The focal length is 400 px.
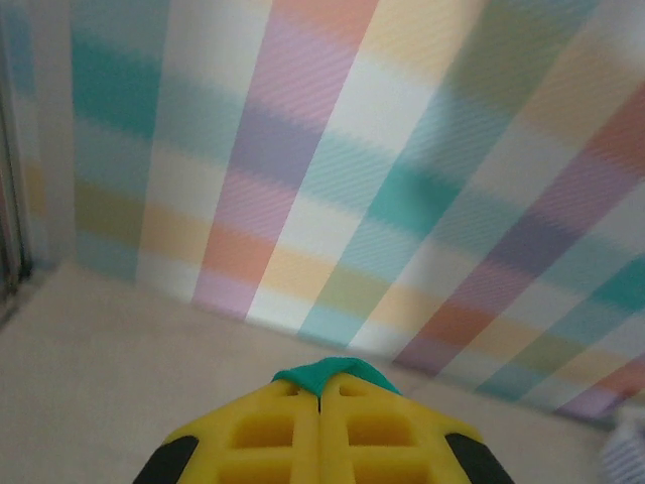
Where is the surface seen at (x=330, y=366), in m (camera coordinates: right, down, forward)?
(0.003, 0.028, 0.090)

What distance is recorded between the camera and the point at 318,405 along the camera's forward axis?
0.073m

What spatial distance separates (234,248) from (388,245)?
0.207 m

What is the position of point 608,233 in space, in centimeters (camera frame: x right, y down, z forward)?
(36.2, -1.2, 48.6)

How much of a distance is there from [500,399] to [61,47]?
82.1 cm

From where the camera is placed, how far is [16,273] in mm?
558

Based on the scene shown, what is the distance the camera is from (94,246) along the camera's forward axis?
55.2 cm

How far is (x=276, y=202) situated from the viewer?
0.487 meters

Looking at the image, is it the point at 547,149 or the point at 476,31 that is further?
the point at 547,149

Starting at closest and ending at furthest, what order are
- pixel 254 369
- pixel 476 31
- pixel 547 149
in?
1. pixel 476 31
2. pixel 547 149
3. pixel 254 369

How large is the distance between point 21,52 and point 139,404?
0.404m

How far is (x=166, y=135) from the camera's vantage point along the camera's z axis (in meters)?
0.438

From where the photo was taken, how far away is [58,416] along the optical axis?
43.9cm

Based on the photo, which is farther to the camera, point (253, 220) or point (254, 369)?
point (254, 369)

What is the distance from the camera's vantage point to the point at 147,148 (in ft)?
1.477

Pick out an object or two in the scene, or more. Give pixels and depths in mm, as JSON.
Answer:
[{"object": "plaid wall", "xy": [353, 151], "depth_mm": 437}]

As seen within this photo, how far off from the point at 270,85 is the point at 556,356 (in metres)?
0.615

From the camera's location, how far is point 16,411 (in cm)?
42.8
